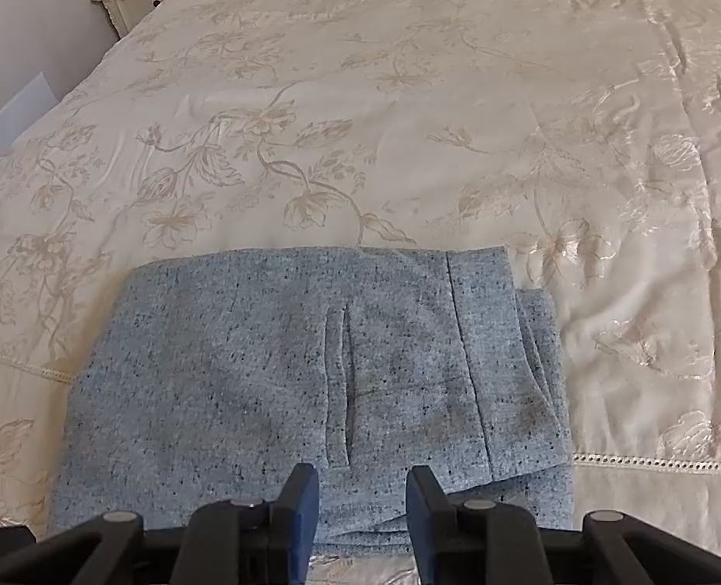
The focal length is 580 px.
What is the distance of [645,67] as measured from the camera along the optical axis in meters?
0.57

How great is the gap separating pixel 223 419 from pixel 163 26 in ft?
2.78

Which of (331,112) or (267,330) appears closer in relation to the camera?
(267,330)

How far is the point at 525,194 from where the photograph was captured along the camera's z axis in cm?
45.9

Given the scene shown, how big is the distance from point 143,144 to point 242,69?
0.17 metres

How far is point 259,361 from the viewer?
365 mm

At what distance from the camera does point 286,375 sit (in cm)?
35.4

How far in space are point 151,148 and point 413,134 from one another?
296 millimetres

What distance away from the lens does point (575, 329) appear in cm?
36.5

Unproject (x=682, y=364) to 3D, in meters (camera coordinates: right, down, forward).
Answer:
(0.209, 0.043, 0.332)

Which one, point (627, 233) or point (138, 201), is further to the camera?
point (138, 201)

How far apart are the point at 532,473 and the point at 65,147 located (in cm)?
66.7

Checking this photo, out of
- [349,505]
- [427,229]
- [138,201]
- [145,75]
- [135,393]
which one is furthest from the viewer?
[145,75]

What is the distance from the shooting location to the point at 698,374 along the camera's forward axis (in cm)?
32.5

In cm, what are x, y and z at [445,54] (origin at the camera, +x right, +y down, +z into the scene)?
(9.9, -28.3, 64.1)

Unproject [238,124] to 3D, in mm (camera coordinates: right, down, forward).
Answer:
(-133, -186, 608)

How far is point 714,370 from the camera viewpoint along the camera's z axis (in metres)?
0.32

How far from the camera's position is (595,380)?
13.32 inches

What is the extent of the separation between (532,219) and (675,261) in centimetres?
11.7

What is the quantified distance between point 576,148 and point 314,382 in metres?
0.32

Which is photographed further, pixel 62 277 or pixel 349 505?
pixel 62 277

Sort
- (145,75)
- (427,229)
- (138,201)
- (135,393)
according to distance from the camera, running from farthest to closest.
(145,75)
(138,201)
(427,229)
(135,393)

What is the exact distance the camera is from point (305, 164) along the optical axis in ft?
1.76
